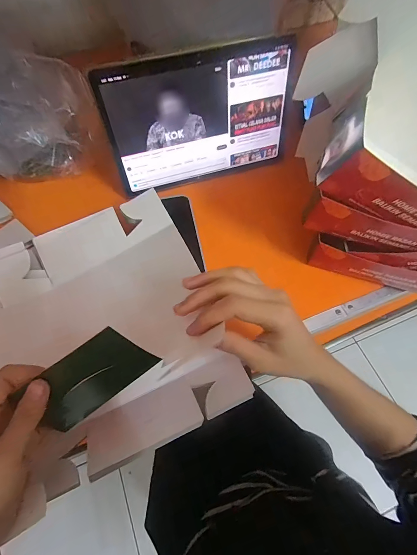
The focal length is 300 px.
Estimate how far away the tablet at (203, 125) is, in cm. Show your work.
Endpoints: (89, 83), (295, 45)
Real size ≈ 28.2 cm
Apparent size = √((295 − 89)² + (83 − 45)²) = 209 px
Depth = focal length × real size ÷ apparent size = 300 × 28.2 ÷ 209 = 40.5 cm
